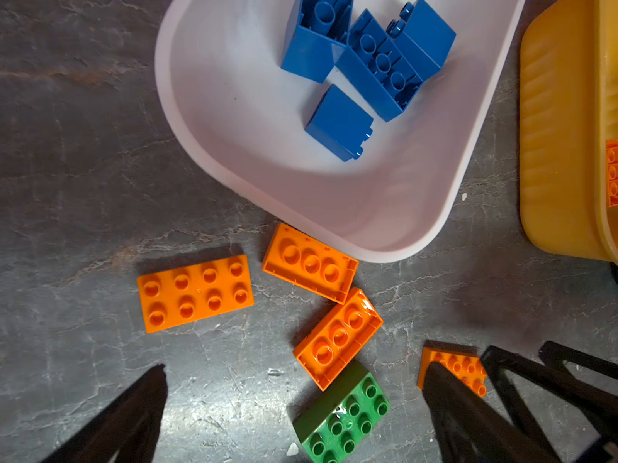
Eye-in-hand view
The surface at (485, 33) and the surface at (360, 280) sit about 19 centimeters from each other.
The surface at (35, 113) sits 14 centimeters from the camera.
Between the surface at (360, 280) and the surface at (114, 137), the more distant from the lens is the surface at (360, 280).
